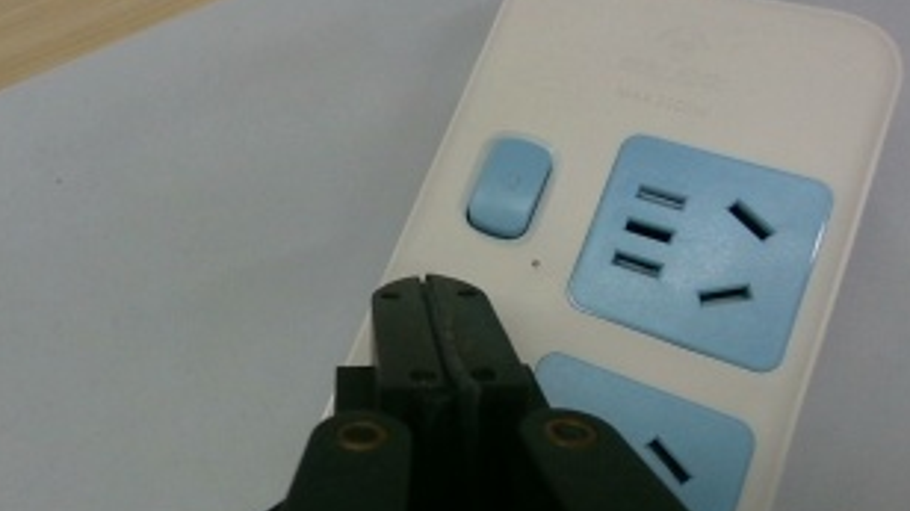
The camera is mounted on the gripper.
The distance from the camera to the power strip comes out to 110 millimetres.
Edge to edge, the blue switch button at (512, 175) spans 11 millimetres.
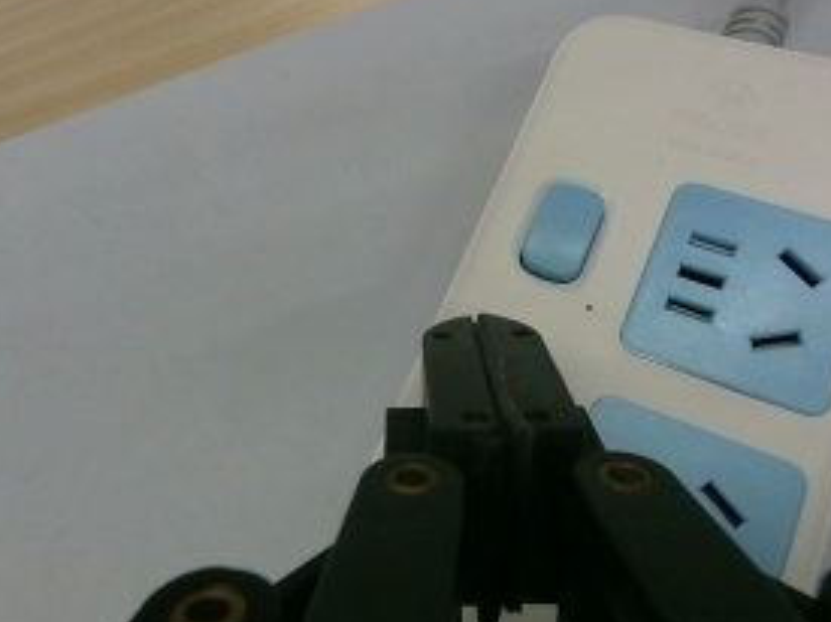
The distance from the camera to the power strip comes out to 114 millimetres.
